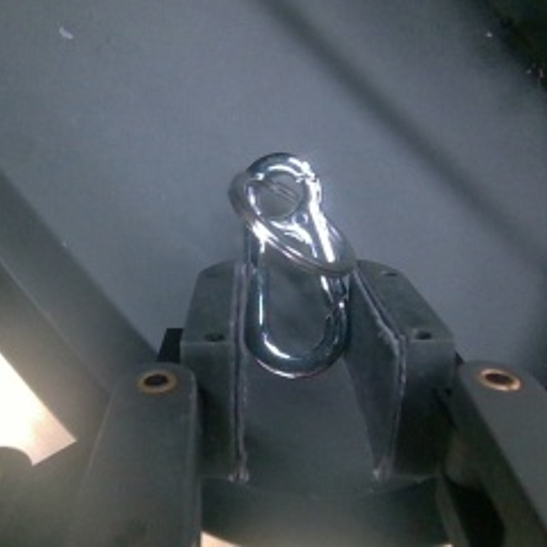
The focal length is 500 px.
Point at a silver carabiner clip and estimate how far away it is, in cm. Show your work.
Location: (297, 231)
Opposite edges: (285, 152), (307, 375)
Size in pixels = √((307 − 285)² + (375 − 152)²) = 224 px
True size ≈ 5.0 cm
Distance = focal length × true size / size in pixels = 500 × 5.0 / 224 = 11.2 cm
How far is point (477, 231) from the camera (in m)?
0.14
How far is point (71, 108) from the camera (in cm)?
14.0
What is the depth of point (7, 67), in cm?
14.2
